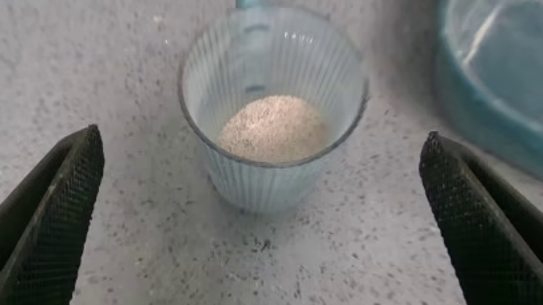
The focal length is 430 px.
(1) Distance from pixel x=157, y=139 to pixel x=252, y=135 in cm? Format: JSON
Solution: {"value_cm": 6.7}
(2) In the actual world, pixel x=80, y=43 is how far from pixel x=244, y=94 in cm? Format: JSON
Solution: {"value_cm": 14.4}
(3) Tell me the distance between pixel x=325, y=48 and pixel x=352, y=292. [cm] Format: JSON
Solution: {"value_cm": 14.4}
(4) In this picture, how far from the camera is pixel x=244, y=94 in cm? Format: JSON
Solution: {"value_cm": 28.0}
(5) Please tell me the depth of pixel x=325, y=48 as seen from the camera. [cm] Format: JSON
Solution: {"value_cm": 23.2}
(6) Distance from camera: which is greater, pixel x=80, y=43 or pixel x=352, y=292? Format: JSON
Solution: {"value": "pixel x=80, y=43"}
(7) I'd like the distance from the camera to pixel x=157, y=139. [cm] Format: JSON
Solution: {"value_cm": 29.5}
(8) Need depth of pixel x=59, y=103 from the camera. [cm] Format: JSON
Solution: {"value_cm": 30.1}
